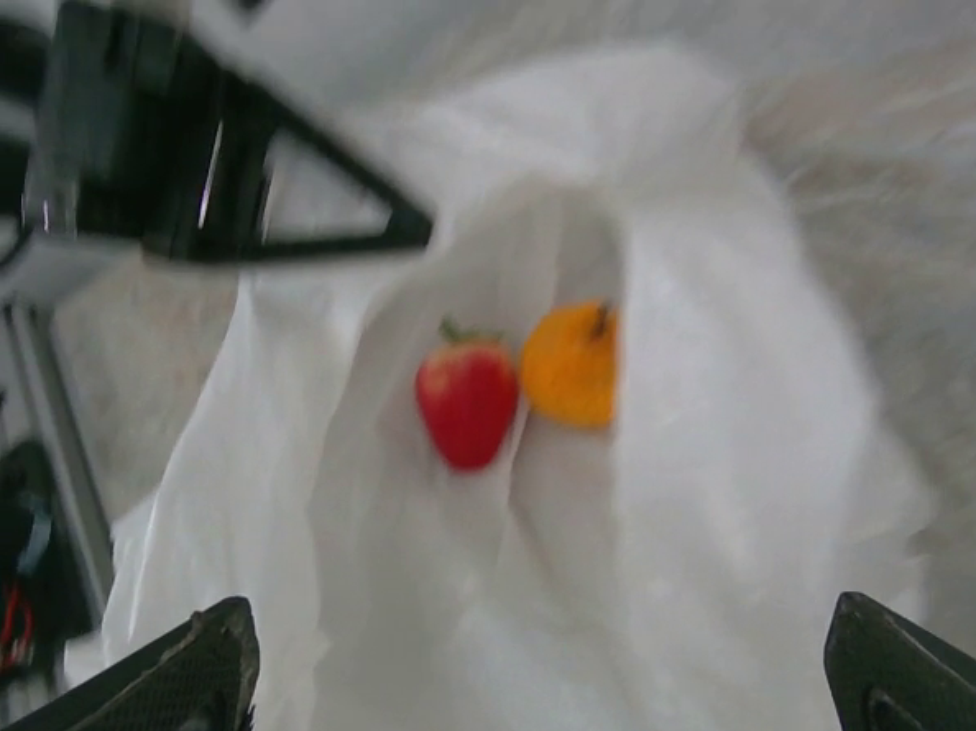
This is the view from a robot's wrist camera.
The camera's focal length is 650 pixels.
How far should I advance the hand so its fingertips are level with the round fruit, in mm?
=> 219
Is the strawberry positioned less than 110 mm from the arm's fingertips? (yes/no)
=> no
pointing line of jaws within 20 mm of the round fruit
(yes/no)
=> no
